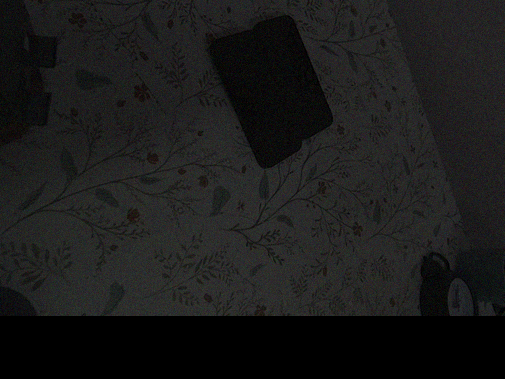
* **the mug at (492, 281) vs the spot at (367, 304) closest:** spot at (367, 304)
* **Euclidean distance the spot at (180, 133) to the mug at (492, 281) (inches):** 20.0
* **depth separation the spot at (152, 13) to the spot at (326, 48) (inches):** 6.0
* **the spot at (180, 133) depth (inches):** 15.9
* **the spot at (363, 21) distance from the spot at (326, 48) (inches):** 4.5
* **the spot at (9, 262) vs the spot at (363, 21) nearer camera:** spot at (9, 262)
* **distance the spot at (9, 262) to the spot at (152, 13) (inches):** 9.9
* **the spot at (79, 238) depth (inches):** 13.1
